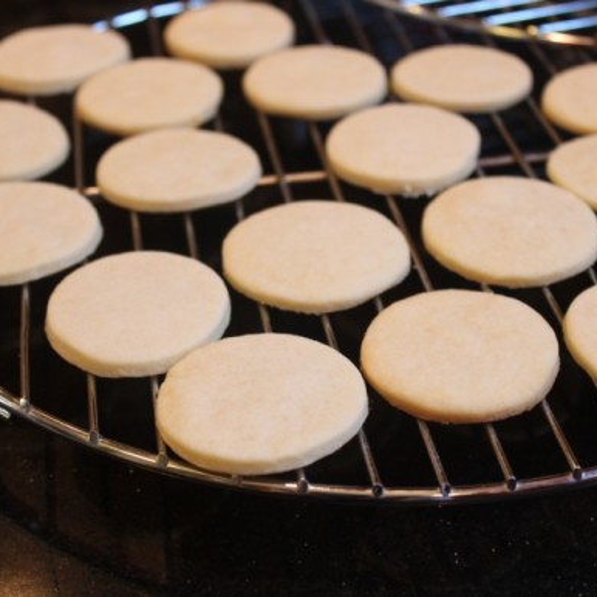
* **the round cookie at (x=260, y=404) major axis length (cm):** 6.2
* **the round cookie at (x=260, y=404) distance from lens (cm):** 45.2
